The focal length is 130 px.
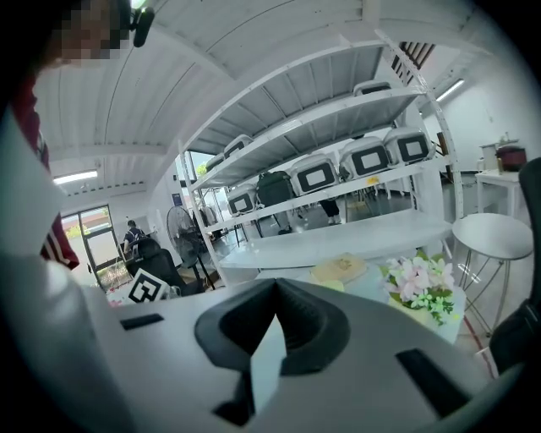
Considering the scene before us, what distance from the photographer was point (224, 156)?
1.058 metres

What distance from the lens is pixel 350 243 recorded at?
79.7 centimetres

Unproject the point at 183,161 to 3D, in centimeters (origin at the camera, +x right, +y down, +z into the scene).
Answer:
(-90.7, -52.3, 105.4)

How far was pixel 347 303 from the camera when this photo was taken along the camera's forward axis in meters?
0.060

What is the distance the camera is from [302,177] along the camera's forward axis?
863 millimetres

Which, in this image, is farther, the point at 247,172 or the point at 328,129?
the point at 247,172

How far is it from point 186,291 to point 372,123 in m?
2.294

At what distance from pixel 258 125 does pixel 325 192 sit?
1.087m

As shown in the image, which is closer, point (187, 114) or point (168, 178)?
point (187, 114)

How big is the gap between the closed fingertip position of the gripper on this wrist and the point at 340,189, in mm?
645

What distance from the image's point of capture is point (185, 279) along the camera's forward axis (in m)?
2.330

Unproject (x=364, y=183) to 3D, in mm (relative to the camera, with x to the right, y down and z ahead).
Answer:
(455, -161, 562)

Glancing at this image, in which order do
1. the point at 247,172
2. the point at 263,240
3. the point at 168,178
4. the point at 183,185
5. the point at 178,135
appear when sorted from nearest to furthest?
the point at 247,172
the point at 263,240
the point at 178,135
the point at 168,178
the point at 183,185

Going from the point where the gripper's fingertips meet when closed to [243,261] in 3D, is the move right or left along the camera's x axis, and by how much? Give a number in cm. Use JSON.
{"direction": "left", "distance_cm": 27.8}

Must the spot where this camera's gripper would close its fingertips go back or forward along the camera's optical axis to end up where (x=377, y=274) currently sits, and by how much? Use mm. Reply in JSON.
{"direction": "forward", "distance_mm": 312}

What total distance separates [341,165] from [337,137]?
484 millimetres

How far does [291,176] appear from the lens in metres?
0.914

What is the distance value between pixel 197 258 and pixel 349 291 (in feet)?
5.120

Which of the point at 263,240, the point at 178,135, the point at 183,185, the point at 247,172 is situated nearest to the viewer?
the point at 247,172

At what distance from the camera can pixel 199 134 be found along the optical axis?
0.905 m

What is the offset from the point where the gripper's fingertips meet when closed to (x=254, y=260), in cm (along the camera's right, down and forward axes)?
(-16.3, 33.2, 91.0)

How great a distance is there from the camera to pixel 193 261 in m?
1.237

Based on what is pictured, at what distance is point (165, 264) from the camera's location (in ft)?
2.811

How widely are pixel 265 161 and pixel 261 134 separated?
42.5 centimetres

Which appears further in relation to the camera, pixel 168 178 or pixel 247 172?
pixel 168 178

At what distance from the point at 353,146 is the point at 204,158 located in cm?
510.6

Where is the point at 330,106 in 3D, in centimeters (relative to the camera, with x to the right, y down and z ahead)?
(29.7, -57.9, 52.6)
